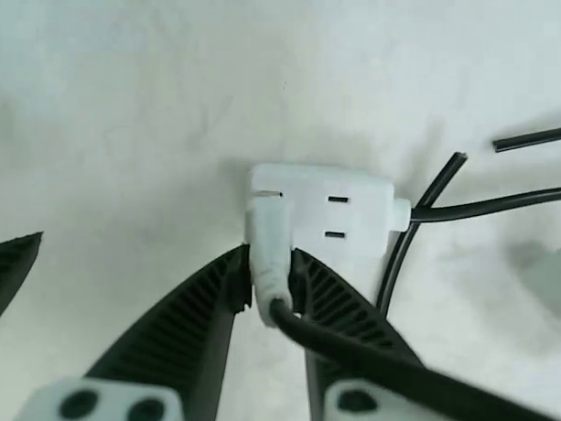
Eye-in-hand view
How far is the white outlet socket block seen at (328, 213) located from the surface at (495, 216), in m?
They're about 0.061 m apart.
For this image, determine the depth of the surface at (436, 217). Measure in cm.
That's 14.8 cm.
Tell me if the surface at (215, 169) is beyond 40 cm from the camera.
no
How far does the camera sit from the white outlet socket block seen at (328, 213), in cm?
Looks like 14.7 cm.
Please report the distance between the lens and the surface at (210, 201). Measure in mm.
Somewhere near 151 mm.
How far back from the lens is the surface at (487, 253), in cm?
Looks like 15.2 cm.
